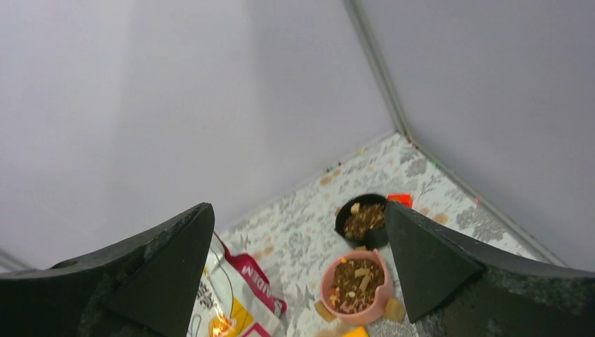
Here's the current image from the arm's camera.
Input: What is the true 3D distance from the black bowl near [376, 239] to the pink bowl near [330, 298]? [cm] Answer in a sentence.
Output: Between the black bowl near [376, 239] and the pink bowl near [330, 298], the distance is 14.4 cm.
Input: depth of the glossy yellow cat bag near [231, 295]
[cm] Answer in a sentence.
Output: The camera depth at the glossy yellow cat bag near [231, 295] is 51.9 cm.
Input: distance camera the pink bowl near [330, 298]
[cm] Answer in a sentence.
Output: In this image, the depth of the pink bowl near [330, 298] is roughly 55.2 cm.
